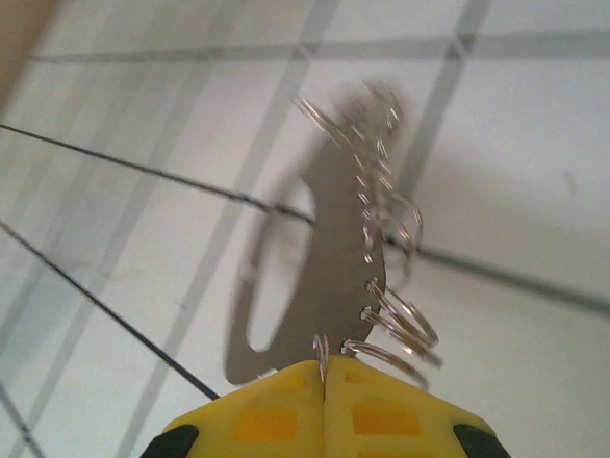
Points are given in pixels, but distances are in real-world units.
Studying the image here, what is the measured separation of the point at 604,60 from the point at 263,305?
0.582ft

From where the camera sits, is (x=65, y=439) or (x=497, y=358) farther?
(x=65, y=439)

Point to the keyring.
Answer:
[335,257]

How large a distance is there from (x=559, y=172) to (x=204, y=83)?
0.805 ft

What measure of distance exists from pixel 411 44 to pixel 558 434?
181 mm

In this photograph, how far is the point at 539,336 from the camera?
136mm

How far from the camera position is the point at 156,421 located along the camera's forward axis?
0.220 meters

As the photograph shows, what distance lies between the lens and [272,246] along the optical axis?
0.215 metres

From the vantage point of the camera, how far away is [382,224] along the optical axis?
183mm

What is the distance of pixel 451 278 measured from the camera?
159 millimetres

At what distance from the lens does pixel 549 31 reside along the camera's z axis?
6.68 inches

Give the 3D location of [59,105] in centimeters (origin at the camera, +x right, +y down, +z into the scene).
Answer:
(-26.8, -13.5, 45.2)

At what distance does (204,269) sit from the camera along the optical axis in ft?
0.781

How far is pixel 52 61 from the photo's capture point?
0.516 metres

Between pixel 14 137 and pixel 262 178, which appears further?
pixel 14 137

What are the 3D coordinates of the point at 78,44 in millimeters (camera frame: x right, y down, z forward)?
(-265, -217, 484)

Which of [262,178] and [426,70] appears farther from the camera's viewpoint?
[262,178]

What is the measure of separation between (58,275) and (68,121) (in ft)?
0.595
